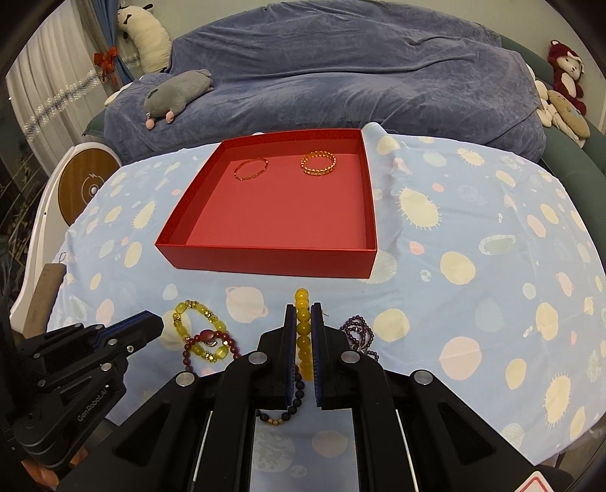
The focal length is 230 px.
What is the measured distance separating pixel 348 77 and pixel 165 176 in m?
0.883

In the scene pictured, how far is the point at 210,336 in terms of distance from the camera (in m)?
0.217

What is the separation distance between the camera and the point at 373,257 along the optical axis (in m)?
0.202

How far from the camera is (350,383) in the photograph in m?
0.071

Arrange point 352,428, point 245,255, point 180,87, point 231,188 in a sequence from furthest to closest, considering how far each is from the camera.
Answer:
1. point 180,87
2. point 231,188
3. point 245,255
4. point 352,428

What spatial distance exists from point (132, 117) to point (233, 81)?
59.9 cm

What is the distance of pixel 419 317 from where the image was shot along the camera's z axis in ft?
0.667

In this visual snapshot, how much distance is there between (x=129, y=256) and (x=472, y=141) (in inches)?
44.27

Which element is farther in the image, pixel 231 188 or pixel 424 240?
pixel 231 188

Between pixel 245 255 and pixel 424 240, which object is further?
pixel 424 240

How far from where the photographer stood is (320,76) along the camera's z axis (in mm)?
850

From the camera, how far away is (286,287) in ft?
0.790

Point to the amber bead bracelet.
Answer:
(303, 333)

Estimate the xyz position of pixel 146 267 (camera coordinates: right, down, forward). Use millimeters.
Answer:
(-226, 18, 283)

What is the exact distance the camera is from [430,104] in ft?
2.171

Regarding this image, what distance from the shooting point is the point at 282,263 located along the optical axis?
22.8 cm

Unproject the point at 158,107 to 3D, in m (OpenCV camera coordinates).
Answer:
(-0.697, -0.705, 0.796)

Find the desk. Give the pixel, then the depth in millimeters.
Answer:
(474, 235), 248 millimeters

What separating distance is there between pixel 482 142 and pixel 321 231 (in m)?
0.914

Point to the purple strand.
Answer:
[360,335]
